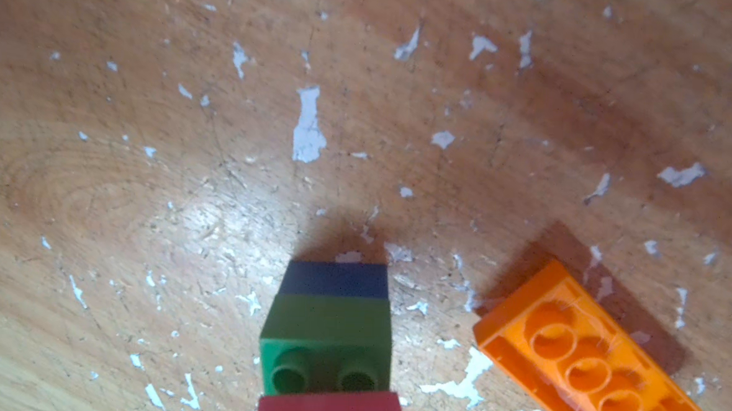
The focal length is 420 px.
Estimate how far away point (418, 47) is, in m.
0.108
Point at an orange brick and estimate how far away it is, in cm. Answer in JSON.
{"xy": [549, 333], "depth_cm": 12.2}
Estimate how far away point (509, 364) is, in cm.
12.7
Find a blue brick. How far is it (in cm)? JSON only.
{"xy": [313, 279], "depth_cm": 12.4}
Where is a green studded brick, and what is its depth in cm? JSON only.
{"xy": [326, 336], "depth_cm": 10.1}
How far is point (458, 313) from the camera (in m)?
0.137
